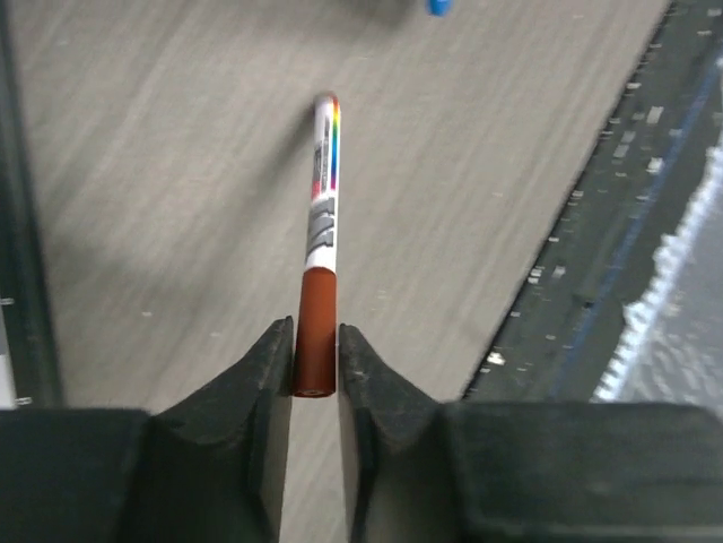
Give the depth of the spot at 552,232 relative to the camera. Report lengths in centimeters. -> 30.8 centimeters
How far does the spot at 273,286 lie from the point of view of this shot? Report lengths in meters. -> 0.222 meters
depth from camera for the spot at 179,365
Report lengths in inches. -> 8.1 inches
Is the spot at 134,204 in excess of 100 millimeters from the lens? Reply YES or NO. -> YES
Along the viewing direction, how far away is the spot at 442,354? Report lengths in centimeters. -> 27.8 centimeters
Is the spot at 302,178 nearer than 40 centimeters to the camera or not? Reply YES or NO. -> YES
